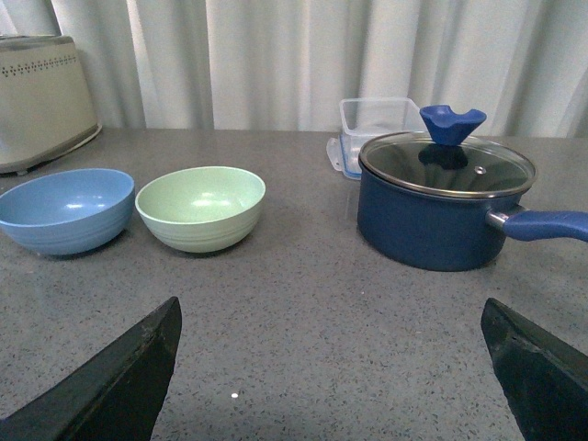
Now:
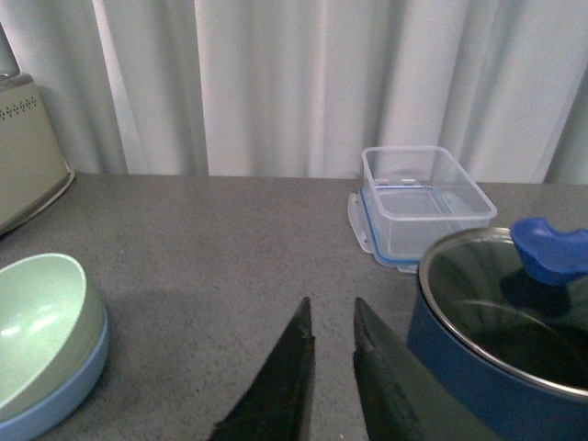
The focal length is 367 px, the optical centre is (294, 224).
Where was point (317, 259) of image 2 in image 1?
[297, 176]
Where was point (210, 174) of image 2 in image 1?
[215, 128]
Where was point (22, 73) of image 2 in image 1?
[64, 35]
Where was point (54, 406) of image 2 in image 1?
[100, 222]
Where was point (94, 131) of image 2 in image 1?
[118, 90]
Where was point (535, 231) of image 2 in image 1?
[438, 112]
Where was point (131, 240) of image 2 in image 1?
[149, 165]
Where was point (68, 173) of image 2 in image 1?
[97, 124]
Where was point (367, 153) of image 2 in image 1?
[345, 104]
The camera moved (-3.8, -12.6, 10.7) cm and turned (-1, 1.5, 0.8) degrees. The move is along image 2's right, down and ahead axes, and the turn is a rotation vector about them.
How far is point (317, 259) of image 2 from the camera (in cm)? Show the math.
In image 1: (297, 176)
Lens distortion: small
Corrected for the turn = (297, 176) rotated by (1, -1.5, -0.8) degrees = (287, 169)
Disparity in y = 169 - 259 = -90 px
Pixels from centre = 169 - 224 = -55 px
Depth = (focal length · move down - pixels from centre · move ahead) / disparity = (367 · (-12.6) - (-55) · 10.7) / (-90) = (-4624.2 - (-588.5)) / (-90) = -4035.7 / (-90) = 44.8 cm
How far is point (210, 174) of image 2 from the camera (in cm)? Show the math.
In image 1: (215, 128)
Lens distortion: small
Corrected for the turn = (215, 128) rotated by (1, -1.5, -0.8) degrees = (203, 122)
Disparity in y = 122 - 174 = -52 px
Pixels from centre = 122 - 224 = -102 px
Depth = (focal length · move down - pixels from centre · move ahead) / disparity = (367 · (-12.6) - (-102) · 10.7) / (-52) = (-4624.2 - (-1091.4)) / (-52) = -3532.8 / (-52) = 67.9 cm
